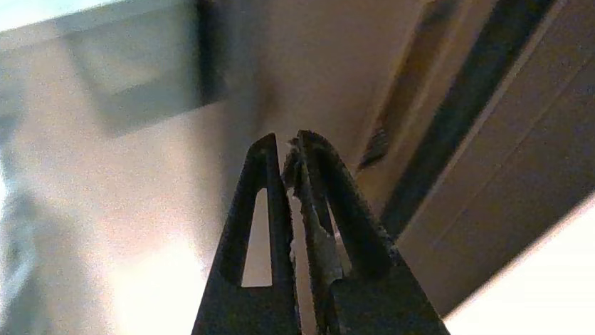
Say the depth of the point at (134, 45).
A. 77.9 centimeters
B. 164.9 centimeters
B.
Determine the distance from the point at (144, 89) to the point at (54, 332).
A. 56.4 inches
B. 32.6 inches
B.
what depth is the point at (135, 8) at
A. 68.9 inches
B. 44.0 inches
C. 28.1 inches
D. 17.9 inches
A.
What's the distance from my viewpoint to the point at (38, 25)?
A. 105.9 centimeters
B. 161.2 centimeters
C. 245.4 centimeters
B.
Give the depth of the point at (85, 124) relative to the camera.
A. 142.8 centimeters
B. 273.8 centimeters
A.
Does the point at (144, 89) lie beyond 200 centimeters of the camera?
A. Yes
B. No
B.
